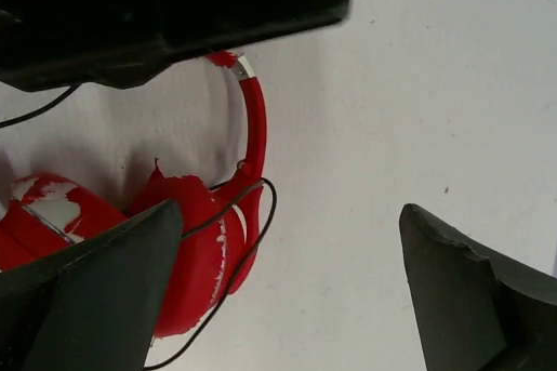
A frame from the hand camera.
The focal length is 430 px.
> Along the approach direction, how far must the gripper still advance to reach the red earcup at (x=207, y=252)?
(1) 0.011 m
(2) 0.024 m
2
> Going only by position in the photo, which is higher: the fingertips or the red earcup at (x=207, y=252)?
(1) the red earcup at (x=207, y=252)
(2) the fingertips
2
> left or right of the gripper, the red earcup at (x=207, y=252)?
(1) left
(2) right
1
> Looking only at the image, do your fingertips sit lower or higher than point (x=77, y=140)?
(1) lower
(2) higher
1
